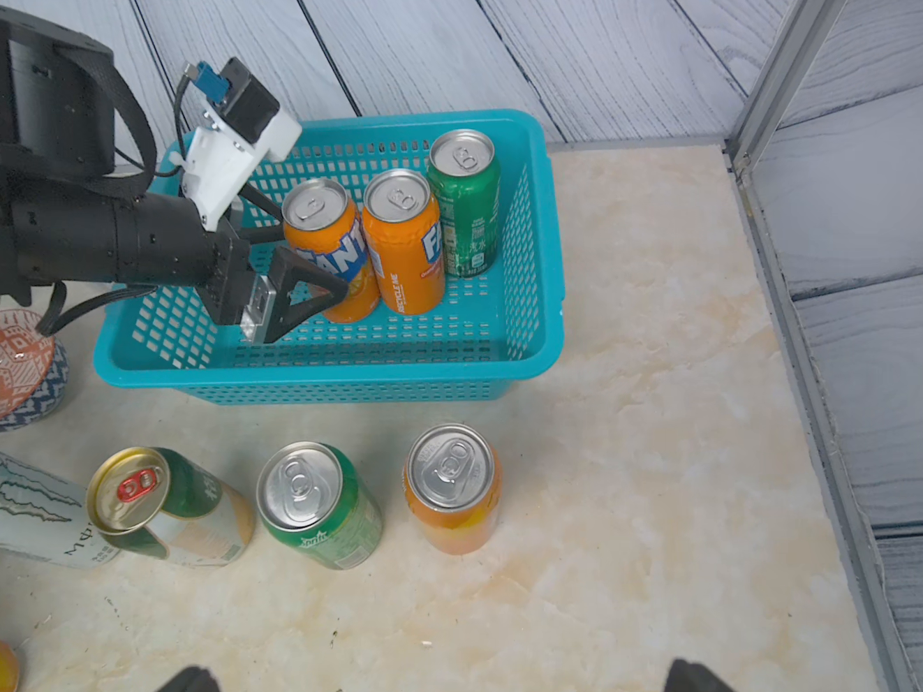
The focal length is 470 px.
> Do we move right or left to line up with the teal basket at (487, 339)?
right
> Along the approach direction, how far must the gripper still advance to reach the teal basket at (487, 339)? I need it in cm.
36 cm
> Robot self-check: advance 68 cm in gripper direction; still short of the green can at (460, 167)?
nope
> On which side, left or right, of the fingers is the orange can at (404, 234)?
left
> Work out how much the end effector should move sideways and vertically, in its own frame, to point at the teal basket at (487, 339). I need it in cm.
right: 4 cm, down: 6 cm
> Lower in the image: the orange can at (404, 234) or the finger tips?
the finger tips
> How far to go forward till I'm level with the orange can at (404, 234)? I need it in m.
0.32 m
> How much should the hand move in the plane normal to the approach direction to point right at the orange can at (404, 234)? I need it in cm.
left: 3 cm, up: 4 cm
